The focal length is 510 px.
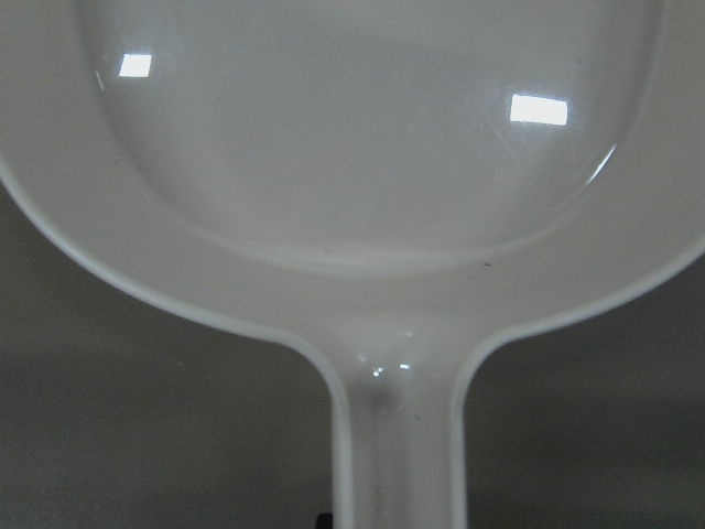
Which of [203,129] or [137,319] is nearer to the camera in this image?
[203,129]

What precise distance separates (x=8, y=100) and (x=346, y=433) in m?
0.126

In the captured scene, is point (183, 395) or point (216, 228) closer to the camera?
point (216, 228)

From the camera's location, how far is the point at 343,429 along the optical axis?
143 millimetres

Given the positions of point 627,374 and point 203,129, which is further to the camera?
point 627,374

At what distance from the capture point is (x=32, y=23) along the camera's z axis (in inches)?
5.85

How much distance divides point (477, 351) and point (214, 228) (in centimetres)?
9.0

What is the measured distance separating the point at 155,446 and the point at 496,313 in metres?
0.140

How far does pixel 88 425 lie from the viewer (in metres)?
0.196

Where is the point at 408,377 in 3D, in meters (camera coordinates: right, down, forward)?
(0.015, 0.029, 0.137)

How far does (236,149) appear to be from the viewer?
0.172 m

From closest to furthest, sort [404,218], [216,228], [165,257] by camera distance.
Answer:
[165,257]
[216,228]
[404,218]

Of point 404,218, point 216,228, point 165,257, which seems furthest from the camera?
point 404,218

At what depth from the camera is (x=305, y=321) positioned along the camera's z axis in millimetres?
133

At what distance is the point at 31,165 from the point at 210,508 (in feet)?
0.469

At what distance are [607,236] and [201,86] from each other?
0.479 ft

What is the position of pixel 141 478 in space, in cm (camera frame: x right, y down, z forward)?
(-8.2, 8.2, 19.9)

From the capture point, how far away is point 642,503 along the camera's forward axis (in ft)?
0.673

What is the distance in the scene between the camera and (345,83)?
0.180 meters

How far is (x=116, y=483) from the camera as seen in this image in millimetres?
199

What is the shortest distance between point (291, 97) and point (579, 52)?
0.104 m

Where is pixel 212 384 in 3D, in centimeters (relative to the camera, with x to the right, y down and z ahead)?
(-5.4, 4.4, 19.5)

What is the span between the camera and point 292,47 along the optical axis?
0.178 meters
